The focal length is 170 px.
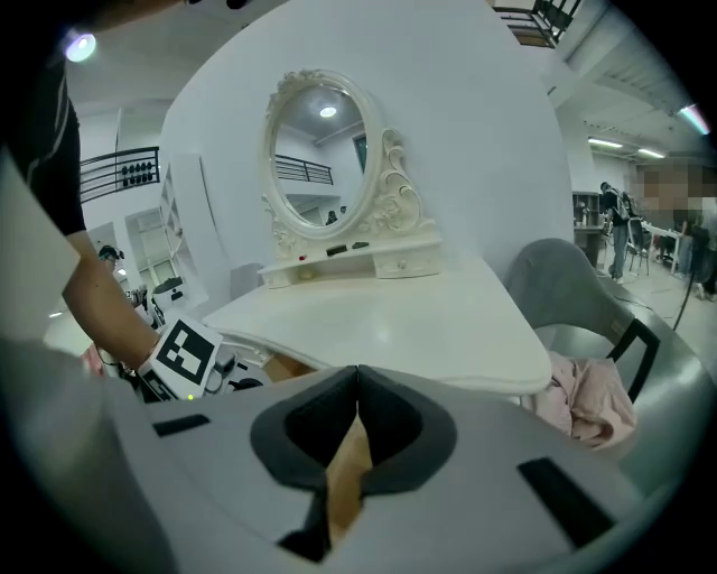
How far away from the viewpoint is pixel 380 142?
407 mm

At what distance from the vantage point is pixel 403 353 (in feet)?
0.676

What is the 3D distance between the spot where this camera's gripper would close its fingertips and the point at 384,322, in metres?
0.186

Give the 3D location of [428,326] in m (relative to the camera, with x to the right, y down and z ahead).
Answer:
(0.106, 0.063, 0.241)

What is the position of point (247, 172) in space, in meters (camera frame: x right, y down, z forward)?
(-0.589, -0.598, 0.696)

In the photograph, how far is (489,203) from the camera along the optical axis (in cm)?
38.2

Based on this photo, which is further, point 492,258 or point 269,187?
point 269,187

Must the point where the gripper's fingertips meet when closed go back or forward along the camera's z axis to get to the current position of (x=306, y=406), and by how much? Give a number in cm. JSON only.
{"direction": "back", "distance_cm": 5.1}

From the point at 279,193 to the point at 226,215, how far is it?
23.81 inches

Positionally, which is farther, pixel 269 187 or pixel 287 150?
pixel 269 187

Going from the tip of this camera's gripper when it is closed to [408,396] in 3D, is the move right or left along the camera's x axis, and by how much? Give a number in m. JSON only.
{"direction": "right", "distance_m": 0.027}

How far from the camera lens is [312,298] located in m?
0.477

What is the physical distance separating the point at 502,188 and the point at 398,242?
347 mm

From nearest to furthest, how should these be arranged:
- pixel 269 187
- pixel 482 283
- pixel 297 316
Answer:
pixel 482 283 < pixel 297 316 < pixel 269 187

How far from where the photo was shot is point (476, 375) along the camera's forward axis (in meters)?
0.143

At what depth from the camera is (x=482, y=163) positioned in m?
0.343

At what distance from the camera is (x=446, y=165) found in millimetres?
384

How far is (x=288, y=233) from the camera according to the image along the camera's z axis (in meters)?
0.693

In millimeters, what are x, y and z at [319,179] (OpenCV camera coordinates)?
(-150, -407, 582)

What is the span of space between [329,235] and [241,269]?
820 millimetres

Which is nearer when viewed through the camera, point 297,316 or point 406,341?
point 406,341

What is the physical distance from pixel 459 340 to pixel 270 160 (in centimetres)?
90.8

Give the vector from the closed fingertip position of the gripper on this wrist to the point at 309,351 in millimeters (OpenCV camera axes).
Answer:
(-72, 54, 150)

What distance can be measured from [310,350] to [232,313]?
487 millimetres

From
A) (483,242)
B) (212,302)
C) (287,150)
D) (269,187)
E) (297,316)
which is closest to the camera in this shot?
(297,316)

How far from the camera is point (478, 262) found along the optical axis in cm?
40.6

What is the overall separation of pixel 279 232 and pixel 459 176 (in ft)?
2.386
